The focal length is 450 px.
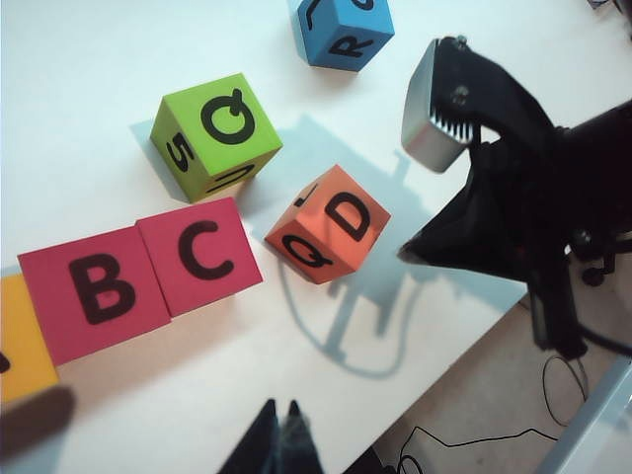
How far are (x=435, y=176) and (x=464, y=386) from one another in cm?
111.3

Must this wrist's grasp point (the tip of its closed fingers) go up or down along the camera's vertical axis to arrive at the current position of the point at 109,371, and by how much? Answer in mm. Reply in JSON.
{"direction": "down", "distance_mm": 34}

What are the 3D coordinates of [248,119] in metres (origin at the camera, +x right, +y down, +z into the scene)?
(-0.044, -0.069, 0.262)

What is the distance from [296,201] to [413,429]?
3.640 ft

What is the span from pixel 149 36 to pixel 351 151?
0.536 feet

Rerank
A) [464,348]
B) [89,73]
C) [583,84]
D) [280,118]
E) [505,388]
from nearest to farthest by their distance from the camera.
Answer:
1. [89,73]
2. [280,118]
3. [464,348]
4. [583,84]
5. [505,388]

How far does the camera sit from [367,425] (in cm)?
30.7

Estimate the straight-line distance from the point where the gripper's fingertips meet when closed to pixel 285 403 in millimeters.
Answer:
201

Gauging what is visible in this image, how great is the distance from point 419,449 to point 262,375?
1098mm

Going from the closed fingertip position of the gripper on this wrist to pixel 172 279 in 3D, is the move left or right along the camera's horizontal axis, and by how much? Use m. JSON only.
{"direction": "left", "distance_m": 0.065}

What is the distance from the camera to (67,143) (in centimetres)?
25.9

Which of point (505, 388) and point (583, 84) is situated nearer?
point (583, 84)

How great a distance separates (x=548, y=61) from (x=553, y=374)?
1.322m

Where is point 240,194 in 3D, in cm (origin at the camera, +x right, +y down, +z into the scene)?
(-5.7, -3.0, 30.4)

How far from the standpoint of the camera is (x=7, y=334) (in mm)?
184

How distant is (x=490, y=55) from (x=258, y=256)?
35.4 centimetres

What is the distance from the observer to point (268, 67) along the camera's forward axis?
340 mm

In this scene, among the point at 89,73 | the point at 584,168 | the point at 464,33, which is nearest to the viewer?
the point at 584,168

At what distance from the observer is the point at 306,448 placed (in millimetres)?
80

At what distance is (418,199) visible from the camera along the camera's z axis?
381mm

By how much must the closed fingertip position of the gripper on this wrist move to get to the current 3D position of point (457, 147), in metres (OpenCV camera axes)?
(0.065, -0.076, 0.093)

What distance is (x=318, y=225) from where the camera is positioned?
0.266 meters

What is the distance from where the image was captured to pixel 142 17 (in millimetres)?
301

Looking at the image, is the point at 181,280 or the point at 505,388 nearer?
the point at 181,280

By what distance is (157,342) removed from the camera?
25.7cm

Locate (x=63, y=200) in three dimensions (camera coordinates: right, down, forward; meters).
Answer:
(-0.145, -0.021, 0.251)

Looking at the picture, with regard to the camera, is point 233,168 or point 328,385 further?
point 328,385
